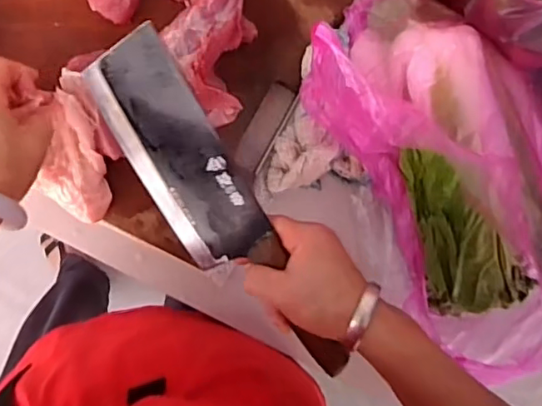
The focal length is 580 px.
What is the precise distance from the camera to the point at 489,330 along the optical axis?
0.553 m

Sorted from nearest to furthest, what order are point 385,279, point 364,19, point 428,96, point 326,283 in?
point 326,283 → point 428,96 → point 364,19 → point 385,279

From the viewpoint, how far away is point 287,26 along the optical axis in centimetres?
53.8

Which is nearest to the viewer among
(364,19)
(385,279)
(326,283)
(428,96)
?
(326,283)

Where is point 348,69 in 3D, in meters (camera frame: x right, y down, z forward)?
(0.055, -0.095, 0.415)

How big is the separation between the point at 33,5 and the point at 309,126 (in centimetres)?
26.7

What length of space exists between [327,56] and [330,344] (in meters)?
0.215

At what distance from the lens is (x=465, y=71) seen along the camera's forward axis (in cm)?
45.9

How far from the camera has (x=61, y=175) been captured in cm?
48.3

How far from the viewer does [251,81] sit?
54.2cm

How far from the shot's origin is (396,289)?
0.574 meters

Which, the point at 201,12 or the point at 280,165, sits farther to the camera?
the point at 280,165

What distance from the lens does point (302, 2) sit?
0.539m

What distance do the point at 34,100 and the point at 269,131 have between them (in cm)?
22.2

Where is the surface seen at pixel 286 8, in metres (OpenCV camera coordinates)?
(0.014, -0.179, 0.534)

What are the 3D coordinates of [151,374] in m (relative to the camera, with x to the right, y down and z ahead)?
(-0.091, 0.131, 0.434)

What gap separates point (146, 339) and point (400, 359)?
0.213 m

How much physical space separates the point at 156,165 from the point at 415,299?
287mm

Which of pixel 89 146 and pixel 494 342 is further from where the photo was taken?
pixel 494 342

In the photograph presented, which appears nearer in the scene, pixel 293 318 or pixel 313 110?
pixel 293 318

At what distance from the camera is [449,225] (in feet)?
1.678

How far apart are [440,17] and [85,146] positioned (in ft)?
1.063

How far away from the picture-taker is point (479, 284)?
524 mm
